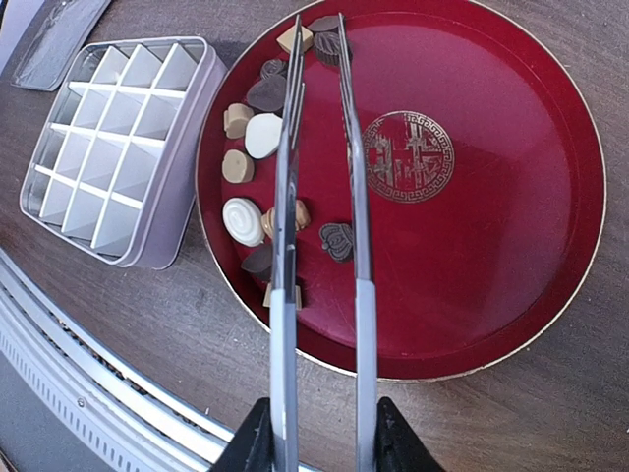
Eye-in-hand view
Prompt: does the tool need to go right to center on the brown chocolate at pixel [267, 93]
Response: No.

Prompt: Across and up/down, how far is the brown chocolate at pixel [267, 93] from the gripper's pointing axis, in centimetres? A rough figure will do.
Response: Left: 4 centimetres, up: 9 centimetres.

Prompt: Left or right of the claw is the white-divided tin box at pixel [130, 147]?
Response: Left.

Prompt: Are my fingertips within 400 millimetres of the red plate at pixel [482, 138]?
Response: Yes.

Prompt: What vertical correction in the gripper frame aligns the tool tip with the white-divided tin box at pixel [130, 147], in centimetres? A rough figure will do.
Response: Up: 6 centimetres.

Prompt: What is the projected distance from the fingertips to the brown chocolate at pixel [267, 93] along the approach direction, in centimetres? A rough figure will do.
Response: 19 centimetres.

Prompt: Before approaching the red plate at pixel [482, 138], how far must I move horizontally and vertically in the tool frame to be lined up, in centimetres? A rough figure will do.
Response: Right: 12 centimetres, up: 6 centimetres.

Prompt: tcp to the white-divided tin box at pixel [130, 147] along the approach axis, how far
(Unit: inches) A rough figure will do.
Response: 6 inches.

